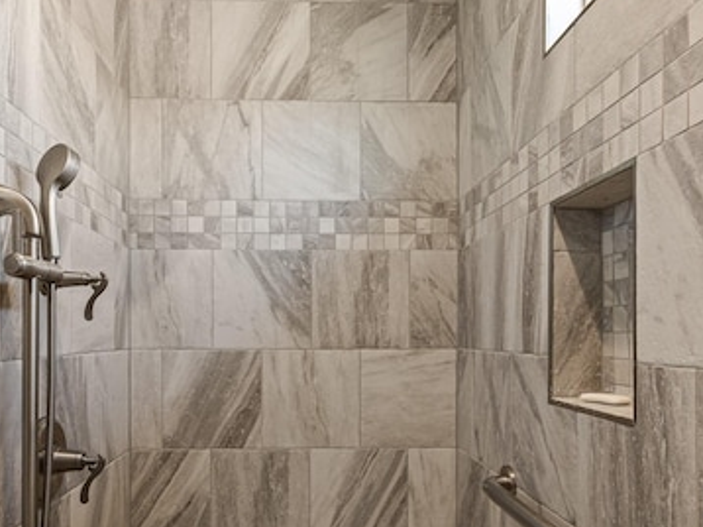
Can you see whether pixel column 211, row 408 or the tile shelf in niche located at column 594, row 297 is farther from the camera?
pixel column 211, row 408

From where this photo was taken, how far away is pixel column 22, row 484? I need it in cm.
125.7 cm

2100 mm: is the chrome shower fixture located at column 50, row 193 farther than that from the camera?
no

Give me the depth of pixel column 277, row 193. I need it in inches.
83.1 in

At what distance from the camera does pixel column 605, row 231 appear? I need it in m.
1.422 m

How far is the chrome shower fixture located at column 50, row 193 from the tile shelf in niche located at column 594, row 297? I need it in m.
0.929 m

